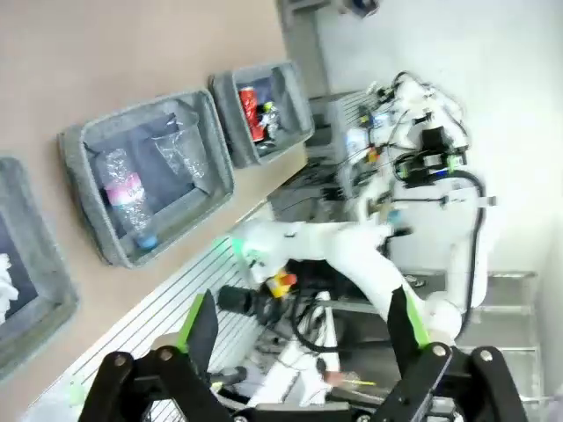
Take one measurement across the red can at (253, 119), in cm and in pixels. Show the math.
Physical span ≈ 13.1 cm
Opposite edges: (245, 87), (259, 141)
Apparent span = √((259 − 245)² + (141 − 87)²) = 56 px
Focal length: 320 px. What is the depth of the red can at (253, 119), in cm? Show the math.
Depth = focal length × physical span / apparent span = 320 × 13.1 / 56 = 74.9 cm
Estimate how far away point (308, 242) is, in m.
0.909
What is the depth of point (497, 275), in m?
3.326
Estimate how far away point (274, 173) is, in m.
0.899
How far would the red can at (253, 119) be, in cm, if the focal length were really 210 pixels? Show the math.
Depth = focal length × physical span / apparent span = 210 × 13.1 / 56 = 49.1 cm
